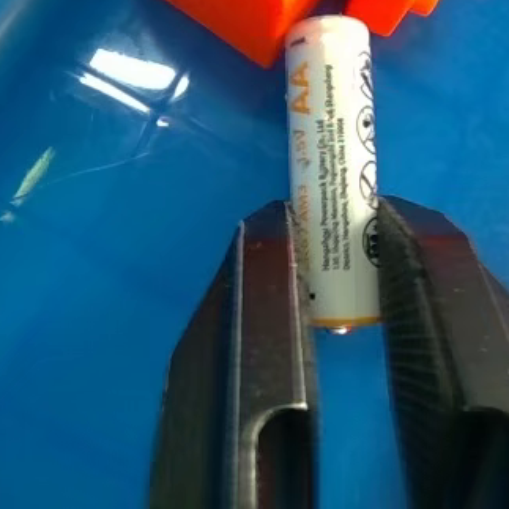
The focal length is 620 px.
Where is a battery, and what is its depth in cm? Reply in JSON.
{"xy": [330, 65], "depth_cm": 10.0}
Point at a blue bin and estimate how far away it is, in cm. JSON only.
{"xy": [7, 164], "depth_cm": 10.0}
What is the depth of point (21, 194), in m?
0.099
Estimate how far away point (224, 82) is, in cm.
11.0
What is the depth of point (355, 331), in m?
0.102
